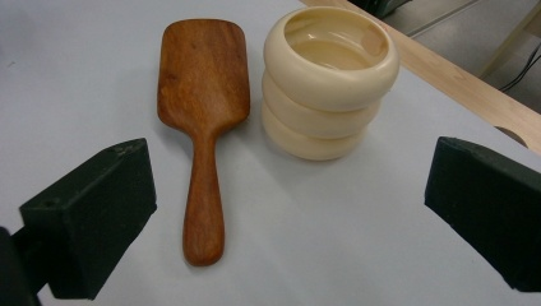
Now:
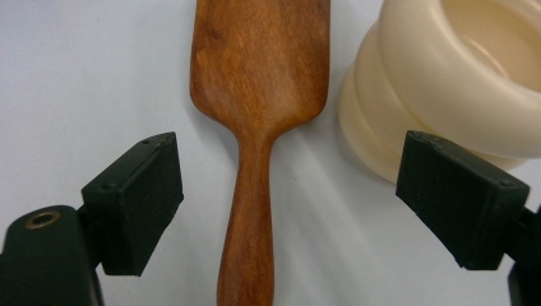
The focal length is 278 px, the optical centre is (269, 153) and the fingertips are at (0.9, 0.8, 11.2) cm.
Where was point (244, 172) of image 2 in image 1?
[196, 156]
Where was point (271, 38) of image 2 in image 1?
[208, 75]
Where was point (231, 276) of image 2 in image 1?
[192, 223]
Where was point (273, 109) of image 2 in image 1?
[213, 115]
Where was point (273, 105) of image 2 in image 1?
[213, 112]
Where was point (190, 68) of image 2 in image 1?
[157, 99]
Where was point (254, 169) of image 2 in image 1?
[204, 154]
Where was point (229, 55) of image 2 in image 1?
[182, 87]
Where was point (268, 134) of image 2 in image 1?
[211, 131]
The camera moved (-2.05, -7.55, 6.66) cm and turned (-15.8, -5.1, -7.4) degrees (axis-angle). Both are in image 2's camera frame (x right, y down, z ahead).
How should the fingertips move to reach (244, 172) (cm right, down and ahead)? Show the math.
Match in image 1: (196, 156)
Lens distortion: small
Without the rotation = (196, 156) rotated by (15.8, 5.1, 7.4) degrees = (225, 70)
Shift in y = 70 - 172 = -102 px
Pixels from centre = 70 - 153 = -83 px
Depth = (focal length * move down - pixels from centre * move ahead) / shift = (278 * (-7.55) - (-83) * 6.66) / (-102) = (-2098.9 - (-552.78)) / (-102) = -1546.12 / (-102) = 15.2 cm
Right of the camera = (x - centre x) * depth / focal length = (244 - 269) * 15.2 / 278 = -1.4 cm
Down from the camera = (y - centre y) * depth / focal length = (172 - 153) * 15.2 / 278 = 1.0 cm
Offset = (right, down, depth) - fingertips = (-1.4, 1.0, 15.2) - (0.9, 0.8, 11.2) = (-2.3, 0.2, 4.0) cm
Would the fingertips close on that exact spot? no
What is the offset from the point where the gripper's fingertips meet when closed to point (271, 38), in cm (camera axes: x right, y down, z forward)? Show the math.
Match in image 1: (208, 75)
Lens distortion: small
Without the rotation = (208, 75) rotated by (15.8, 5.1, 7.4) degrees = (244, -22)
Shift in y = -22 - 38 = -60 px
Pixels from centre = -22 - 153 = -175 px
Depth = (focal length * move down - pixels from centre * move ahead) / shift = (278 * (-7.55) - (-175) * 6.66) / (-60) = (-2098.9 - (-1165.5)) / (-60) = -933.4 / (-60) = 15.6 cm
Right of the camera = (x - centre x) * depth / focal length = (271 - 269) * 15.6 / 278 = 0.1 cm
Down from the camera = (y - centre y) * depth / focal length = (38 - 153) * 15.6 / 278 = -6.5 cm
Offset = (right, down, depth) - fingertips = (0.1, -6.5, 15.6) - (0.9, 0.8, 11.2) = (-0.8, -7.3, 4.4) cm
Would the fingertips close on that exact spot? no
